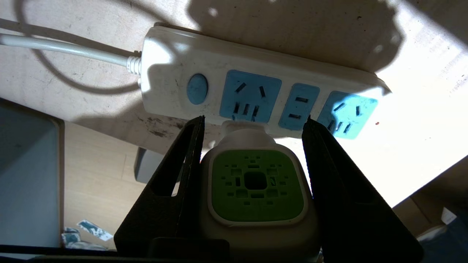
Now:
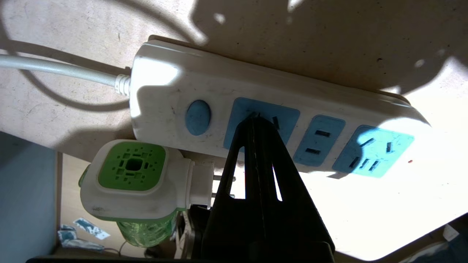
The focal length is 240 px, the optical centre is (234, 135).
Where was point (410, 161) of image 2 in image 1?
[377, 123]
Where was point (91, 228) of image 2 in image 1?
[95, 229]
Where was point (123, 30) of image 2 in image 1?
[130, 20]
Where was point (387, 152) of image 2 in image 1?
[357, 115]
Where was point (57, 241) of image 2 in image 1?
[61, 244]
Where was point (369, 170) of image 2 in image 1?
[344, 132]
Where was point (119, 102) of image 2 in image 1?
[129, 85]
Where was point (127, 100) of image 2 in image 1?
[136, 82]
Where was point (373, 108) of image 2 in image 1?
[342, 76]
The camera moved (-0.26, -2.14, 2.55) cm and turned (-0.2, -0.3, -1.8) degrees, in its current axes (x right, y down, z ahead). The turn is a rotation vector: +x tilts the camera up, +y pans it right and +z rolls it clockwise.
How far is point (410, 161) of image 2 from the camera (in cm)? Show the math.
Same point in image 1: (377, 123)
Lens distortion: small
With the camera's turn undone = (377, 123) rotated by (0.2, 0.3, 1.8) degrees = (379, 127)
Shift in y = 127 − 161 = -34 px
Pixels from centre = 127 − 135 = -8 px
Depth = (focal length × move down − pixels from centre × move ahead) / shift = (240 × (-2.14) − (-8) × 2.55) / (-34) = (-513.6 − (-20.4)) / (-34) = -493.2 / (-34) = 14.5 cm
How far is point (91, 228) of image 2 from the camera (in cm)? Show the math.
Same point in image 1: (95, 229)
Lens distortion: small
With the camera's turn undone = (95, 229) rotated by (0.2, 0.3, 1.8) degrees = (94, 223)
Shift in y = 223 − 228 = -5 px, too small to triangulate
Depth ≈ 162.3 cm
